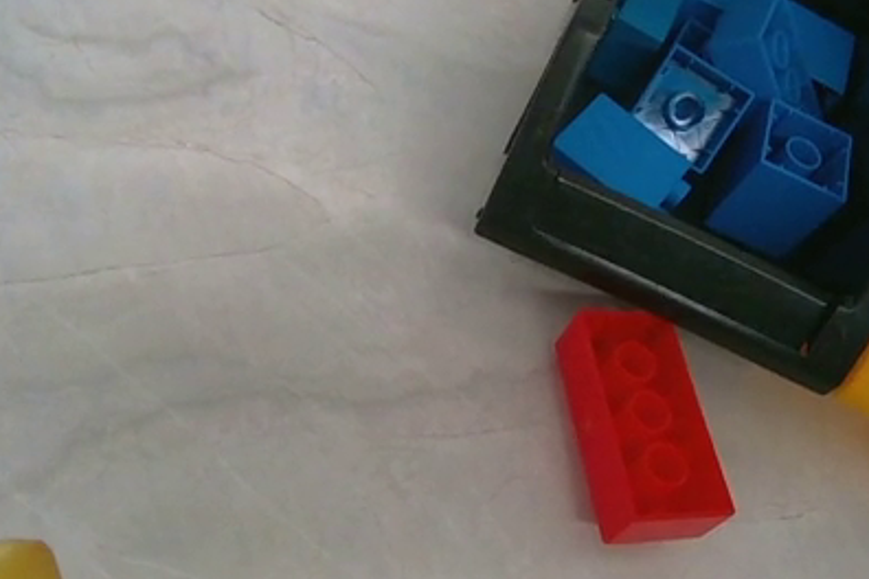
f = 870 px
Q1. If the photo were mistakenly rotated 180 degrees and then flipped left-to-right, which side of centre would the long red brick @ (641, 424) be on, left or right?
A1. right

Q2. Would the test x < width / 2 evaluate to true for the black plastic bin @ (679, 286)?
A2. no

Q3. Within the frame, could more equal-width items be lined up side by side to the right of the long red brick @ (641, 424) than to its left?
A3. no

